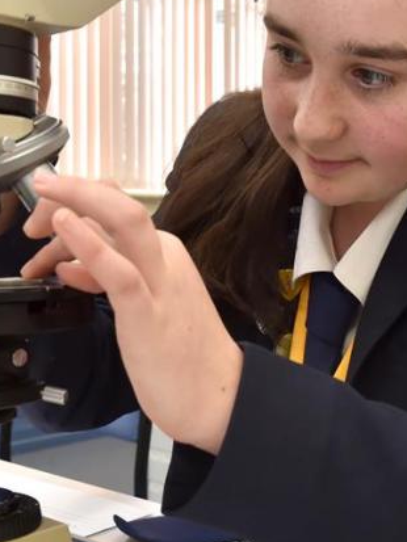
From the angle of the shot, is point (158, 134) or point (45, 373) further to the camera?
point (158, 134)

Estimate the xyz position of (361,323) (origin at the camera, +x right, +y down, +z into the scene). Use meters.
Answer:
(0.15, 0.05, 0.83)

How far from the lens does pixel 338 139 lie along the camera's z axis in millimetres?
749

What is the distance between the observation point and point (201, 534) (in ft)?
2.65

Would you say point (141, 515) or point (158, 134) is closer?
point (141, 515)

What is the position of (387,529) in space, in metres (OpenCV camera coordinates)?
(0.12, 0.17, 0.57)

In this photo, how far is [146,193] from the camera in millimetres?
2790

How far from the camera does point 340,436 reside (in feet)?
1.82

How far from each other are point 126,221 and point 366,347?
396 mm

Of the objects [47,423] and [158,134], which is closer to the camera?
[47,423]

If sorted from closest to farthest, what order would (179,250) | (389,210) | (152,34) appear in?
1. (179,250)
2. (389,210)
3. (152,34)

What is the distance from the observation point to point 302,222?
3.17 feet

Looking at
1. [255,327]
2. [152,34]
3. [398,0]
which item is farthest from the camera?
[152,34]

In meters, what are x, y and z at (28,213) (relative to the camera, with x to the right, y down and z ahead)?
(-0.13, -0.04, 0.65)

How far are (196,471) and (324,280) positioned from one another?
40cm

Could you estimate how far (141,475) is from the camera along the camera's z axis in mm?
1776

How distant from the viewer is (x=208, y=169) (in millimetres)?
1080

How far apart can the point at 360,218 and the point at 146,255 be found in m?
0.51

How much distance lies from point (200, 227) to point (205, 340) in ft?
1.82

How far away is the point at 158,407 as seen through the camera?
53 cm

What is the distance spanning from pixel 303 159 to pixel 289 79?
0.25 ft

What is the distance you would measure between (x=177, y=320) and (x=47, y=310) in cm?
12

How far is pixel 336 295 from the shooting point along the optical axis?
2.93ft
